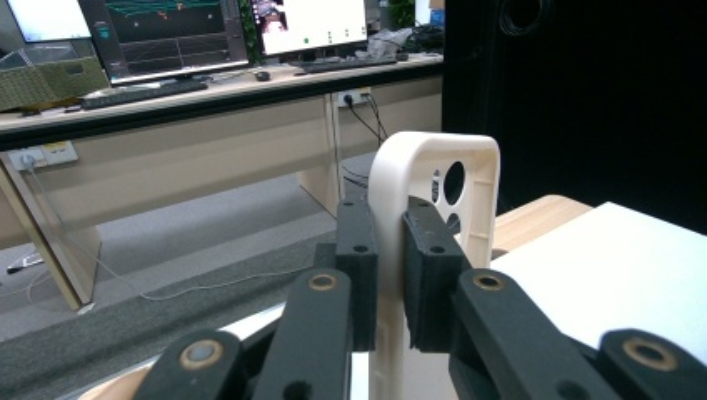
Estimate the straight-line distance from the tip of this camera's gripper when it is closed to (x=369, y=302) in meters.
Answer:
0.035

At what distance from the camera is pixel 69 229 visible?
4.572 feet

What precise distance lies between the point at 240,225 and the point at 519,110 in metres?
1.517

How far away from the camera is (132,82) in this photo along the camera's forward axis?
161.2 cm

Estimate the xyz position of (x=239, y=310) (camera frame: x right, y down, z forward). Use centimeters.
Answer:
(-45.9, 44.5, 145.6)

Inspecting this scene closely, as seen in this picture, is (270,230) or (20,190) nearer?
(20,190)

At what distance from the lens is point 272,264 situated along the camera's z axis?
1.704m

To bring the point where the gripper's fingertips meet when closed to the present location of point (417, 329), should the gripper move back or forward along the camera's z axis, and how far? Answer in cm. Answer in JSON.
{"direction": "back", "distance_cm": 3.1}

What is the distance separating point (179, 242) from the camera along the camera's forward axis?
1939 mm

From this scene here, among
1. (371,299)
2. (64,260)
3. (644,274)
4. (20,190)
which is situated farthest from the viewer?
(64,260)

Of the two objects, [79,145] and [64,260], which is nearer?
[79,145]

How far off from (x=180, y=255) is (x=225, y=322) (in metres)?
0.602

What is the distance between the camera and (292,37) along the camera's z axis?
1.831m

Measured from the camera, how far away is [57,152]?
125.7cm

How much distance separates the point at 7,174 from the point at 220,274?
2.753ft

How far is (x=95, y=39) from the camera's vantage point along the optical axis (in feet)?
4.919

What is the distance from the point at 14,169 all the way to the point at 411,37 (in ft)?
6.111

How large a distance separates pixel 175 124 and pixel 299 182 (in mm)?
1088

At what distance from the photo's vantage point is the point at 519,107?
1352 mm

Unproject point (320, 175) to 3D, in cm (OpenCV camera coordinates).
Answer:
(-17.8, -13.8, 202.1)

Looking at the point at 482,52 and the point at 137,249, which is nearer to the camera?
the point at 482,52

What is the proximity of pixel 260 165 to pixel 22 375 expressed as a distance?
3.758 feet

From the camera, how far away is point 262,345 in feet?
0.221

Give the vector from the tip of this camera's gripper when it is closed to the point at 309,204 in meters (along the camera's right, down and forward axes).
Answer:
(-0.275, 0.014, 2.093)

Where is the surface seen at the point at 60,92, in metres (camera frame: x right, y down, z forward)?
(-1.070, -0.397, 1.314)

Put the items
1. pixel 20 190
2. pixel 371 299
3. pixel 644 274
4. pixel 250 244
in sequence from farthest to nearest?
pixel 250 244 → pixel 20 190 → pixel 644 274 → pixel 371 299

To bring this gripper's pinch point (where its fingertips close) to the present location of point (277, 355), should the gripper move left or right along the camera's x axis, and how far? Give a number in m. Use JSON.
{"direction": "left", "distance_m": 0.021}
